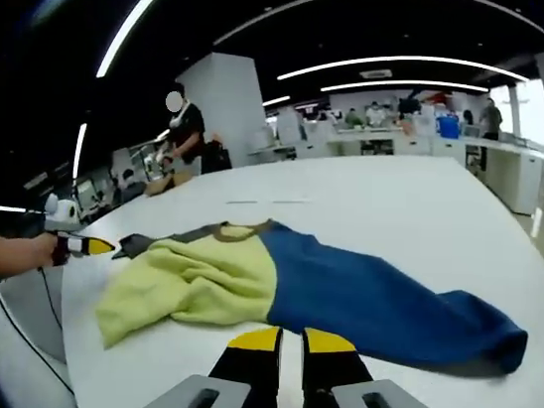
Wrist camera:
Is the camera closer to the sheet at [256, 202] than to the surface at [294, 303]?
no
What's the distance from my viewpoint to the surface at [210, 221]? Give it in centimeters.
50.5cm
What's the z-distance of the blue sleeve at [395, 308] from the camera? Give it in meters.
0.154m
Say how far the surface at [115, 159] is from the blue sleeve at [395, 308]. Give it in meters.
6.162m
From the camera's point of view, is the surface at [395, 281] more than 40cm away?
no
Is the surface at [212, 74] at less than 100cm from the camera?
no
